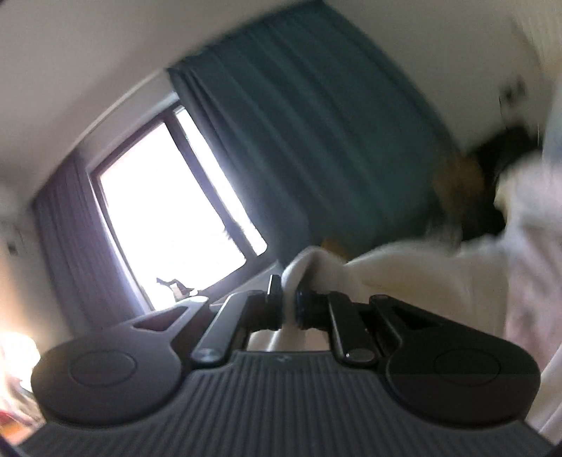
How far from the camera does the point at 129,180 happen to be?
1.868 metres

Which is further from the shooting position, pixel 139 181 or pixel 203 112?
pixel 139 181

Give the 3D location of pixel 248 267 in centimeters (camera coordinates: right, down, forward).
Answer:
(-24.8, 31.5, 168.6)

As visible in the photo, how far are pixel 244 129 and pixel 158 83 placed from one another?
970 mm

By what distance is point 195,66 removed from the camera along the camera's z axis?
1640mm

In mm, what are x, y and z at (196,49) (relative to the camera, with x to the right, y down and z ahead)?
(-699, -1326, 1638)

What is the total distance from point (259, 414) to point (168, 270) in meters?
1.972

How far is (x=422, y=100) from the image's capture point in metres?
1.545

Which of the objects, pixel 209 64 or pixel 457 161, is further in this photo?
pixel 209 64

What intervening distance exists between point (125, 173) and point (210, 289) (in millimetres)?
1227

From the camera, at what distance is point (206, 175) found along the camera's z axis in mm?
1824

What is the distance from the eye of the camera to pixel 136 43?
126.6cm

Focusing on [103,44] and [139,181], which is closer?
[103,44]

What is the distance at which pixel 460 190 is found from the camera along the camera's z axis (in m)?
1.196

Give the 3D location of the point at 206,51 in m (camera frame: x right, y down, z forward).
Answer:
(-0.629, -1.312, 1.667)

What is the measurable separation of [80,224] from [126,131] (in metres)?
0.848

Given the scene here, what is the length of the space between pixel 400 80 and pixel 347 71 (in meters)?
0.395

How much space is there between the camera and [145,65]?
147.3cm

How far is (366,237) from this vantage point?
4.873ft

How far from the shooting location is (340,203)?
1512 mm

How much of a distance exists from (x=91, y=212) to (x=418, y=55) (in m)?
2.630
